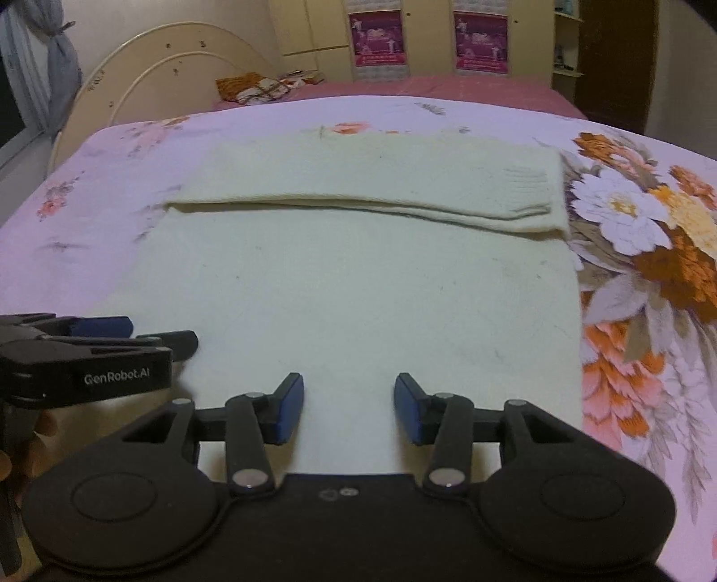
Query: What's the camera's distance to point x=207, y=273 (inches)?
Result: 9.4 inches.
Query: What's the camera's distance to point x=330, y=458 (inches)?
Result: 5.6 inches, roughly.
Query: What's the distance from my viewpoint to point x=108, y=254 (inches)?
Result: I'd estimate 11.8 inches.
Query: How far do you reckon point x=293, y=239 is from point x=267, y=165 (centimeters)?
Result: Straight line: 15.1 centimeters.
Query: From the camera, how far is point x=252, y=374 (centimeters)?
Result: That's 17.7 centimeters.
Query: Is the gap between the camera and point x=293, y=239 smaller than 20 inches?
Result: yes
